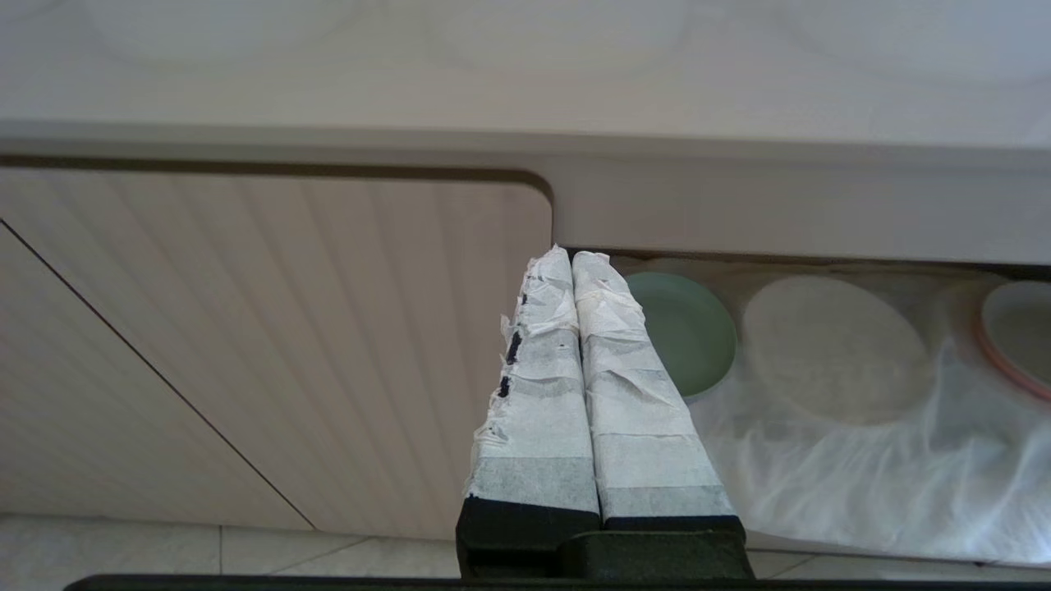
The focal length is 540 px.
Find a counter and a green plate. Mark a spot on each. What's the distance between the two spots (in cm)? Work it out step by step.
Counter: pixel (525, 74), depth ~ 34.7 cm
Green plate: pixel (690, 332), depth ~ 73.1 cm
Difference in the image plane ~ 29.4 cm
Depth difference = 73.1 - 34.7 = 38.4 cm
Total distance = sqrt(difference in the image plane**2 + depth difference**2) = sqrt(29.4**2 + 38.4**2) = 48.4 cm
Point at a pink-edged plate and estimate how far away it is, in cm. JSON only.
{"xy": [1017, 336], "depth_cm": 69.8}
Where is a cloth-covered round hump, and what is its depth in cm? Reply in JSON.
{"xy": [832, 349], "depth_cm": 71.7}
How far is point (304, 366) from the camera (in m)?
0.509
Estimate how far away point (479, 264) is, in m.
0.386
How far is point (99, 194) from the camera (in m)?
0.355
